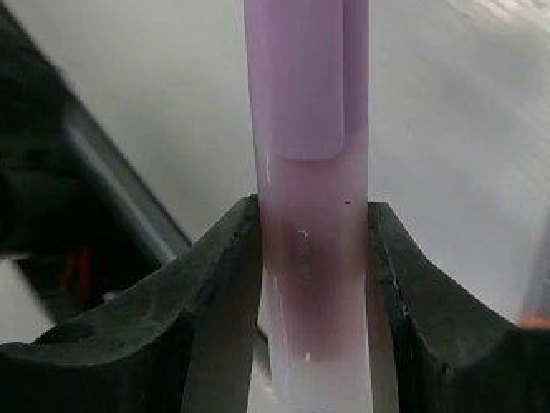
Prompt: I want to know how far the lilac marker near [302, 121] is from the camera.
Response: 0.122 meters

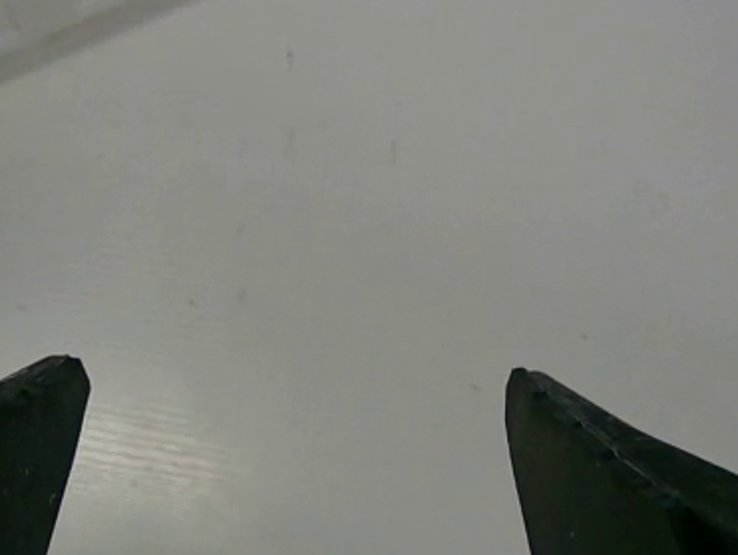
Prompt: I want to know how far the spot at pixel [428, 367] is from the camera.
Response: 0.446 meters

